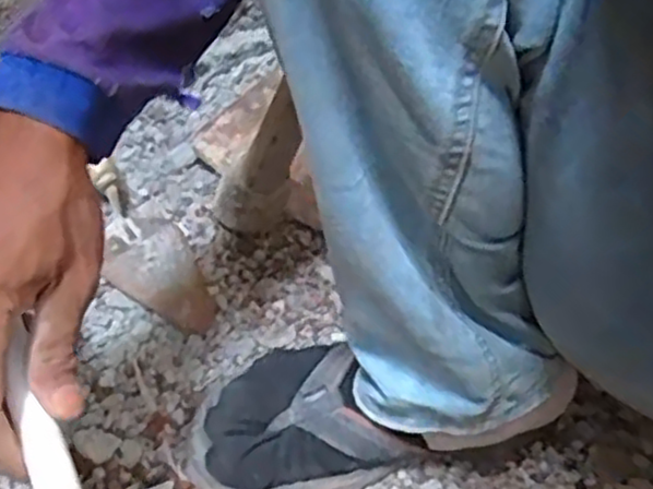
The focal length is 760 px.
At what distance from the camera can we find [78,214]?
0.328m

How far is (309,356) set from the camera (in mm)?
557

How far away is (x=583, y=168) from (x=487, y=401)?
182mm

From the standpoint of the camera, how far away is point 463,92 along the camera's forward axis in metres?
0.295

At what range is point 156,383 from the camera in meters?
0.552

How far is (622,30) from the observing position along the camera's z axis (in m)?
0.286

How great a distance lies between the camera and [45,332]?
327 millimetres

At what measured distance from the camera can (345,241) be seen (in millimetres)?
374

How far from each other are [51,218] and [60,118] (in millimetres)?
47

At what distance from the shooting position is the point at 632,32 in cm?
28.7

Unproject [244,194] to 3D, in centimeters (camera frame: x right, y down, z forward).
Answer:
(-7.1, -4.1, 63.6)

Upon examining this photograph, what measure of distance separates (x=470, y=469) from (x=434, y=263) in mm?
201

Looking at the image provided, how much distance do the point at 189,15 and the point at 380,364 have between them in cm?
22.5

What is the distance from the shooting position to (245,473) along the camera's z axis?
478 millimetres

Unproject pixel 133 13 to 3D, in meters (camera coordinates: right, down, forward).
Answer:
(-0.090, -0.106, 0.344)

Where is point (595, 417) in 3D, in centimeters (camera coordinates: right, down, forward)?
(18.6, 12.5, 59.4)

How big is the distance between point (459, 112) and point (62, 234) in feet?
0.553
